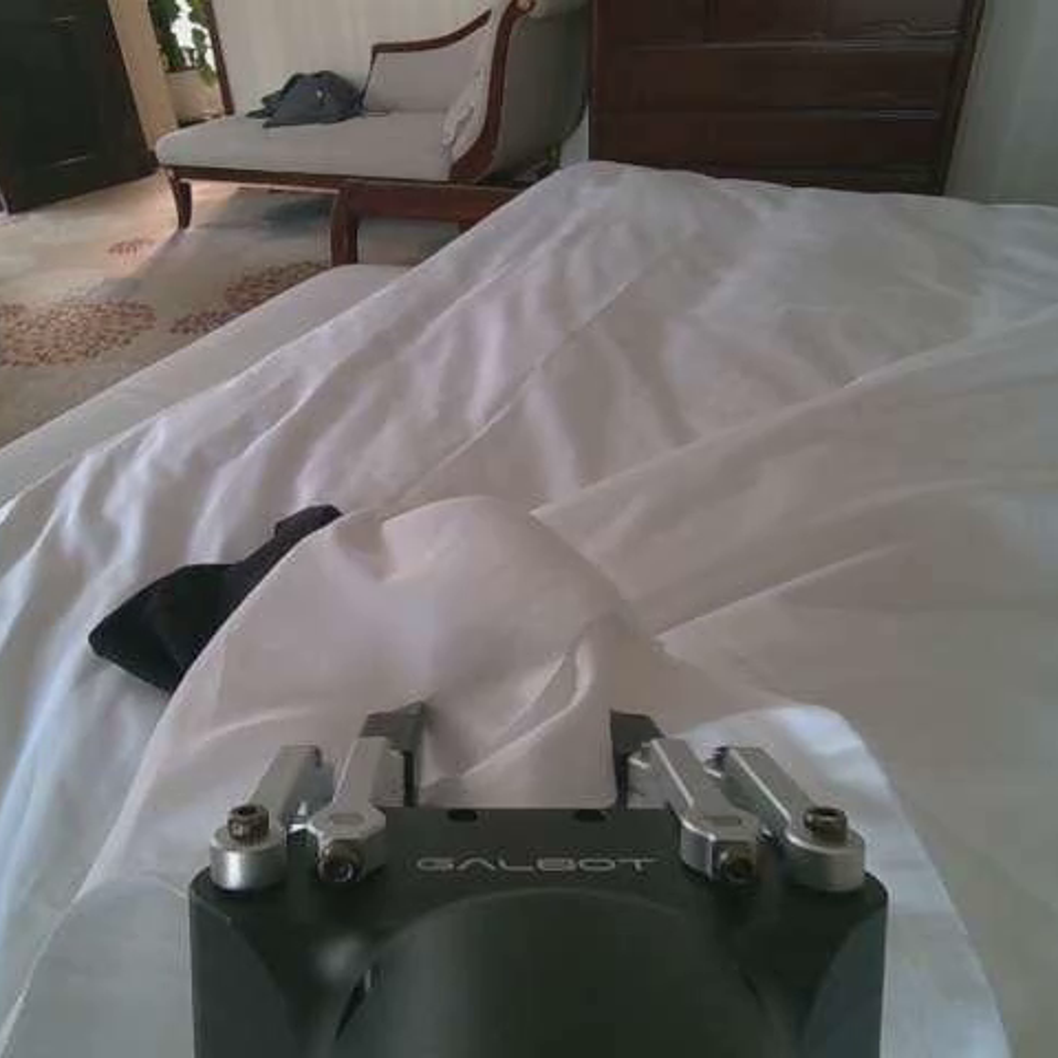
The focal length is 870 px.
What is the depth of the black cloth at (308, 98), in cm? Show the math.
True size ≈ 44.6 cm
Opposite edges: (262, 102), (361, 94)
Size in pixels = sqrt((361 - 262)^2 + (102 - 94)^2) = 99 px
Depth = focal length * true size / size in pixels = 870 * 44.6 / 99 = 391.9 cm
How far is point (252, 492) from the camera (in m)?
0.762
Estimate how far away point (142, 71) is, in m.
4.627
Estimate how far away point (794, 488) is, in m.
0.450
